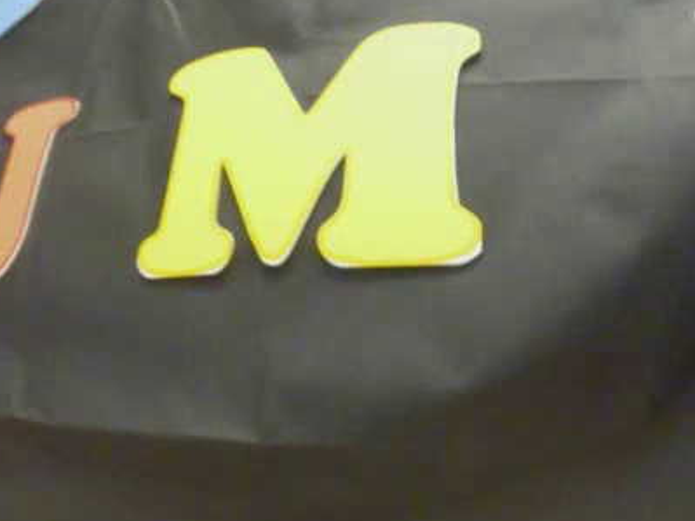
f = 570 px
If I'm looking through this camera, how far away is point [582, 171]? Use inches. It's roughly 17.2 in from the lens.
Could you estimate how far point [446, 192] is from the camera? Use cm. Depth: 47.2 cm.
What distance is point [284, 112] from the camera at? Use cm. It's 54.9 cm away.
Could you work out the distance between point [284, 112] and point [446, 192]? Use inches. It's about 7.8 in.
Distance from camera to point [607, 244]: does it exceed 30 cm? yes
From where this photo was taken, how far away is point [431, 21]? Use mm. 532 mm from the camera.
